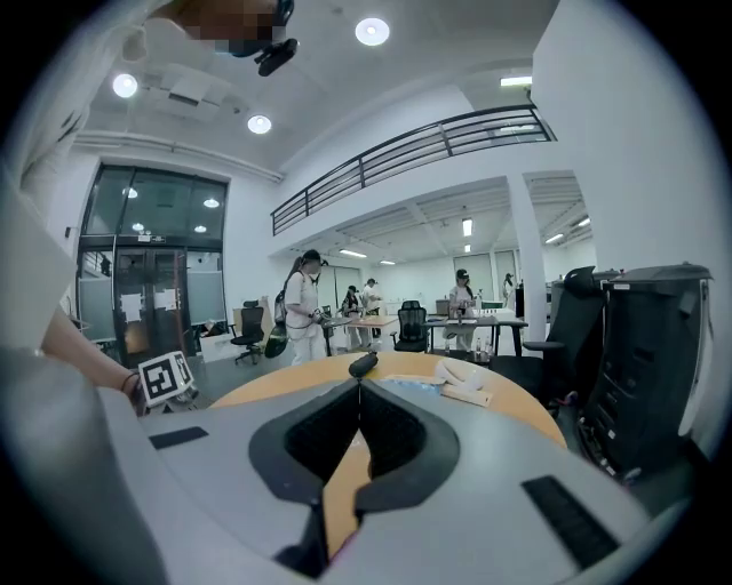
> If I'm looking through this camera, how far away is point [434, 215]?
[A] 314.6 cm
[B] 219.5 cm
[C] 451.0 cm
[A]
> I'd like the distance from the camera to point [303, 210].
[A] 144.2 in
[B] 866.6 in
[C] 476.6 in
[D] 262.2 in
[A]
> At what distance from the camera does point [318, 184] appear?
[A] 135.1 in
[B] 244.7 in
[A]
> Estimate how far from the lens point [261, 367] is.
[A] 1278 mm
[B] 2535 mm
[B]
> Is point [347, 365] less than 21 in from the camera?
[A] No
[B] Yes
[A]
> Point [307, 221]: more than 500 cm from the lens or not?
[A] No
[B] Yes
[A]
